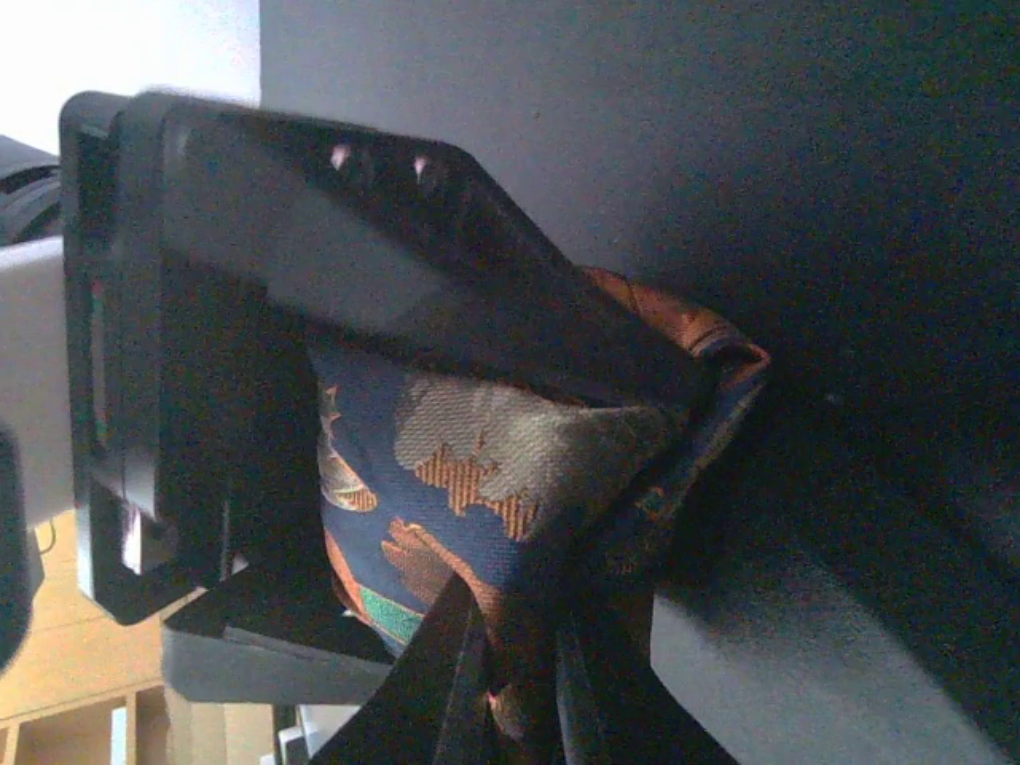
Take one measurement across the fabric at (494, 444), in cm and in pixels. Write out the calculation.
True span ≈ 5.2 cm
Edges: (364, 350), (654, 561)
Span in pixels = √((654 − 364)² + (561 − 350)²) = 359 px
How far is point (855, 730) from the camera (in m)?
0.092
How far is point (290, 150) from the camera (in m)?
0.078
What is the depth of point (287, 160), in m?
0.077
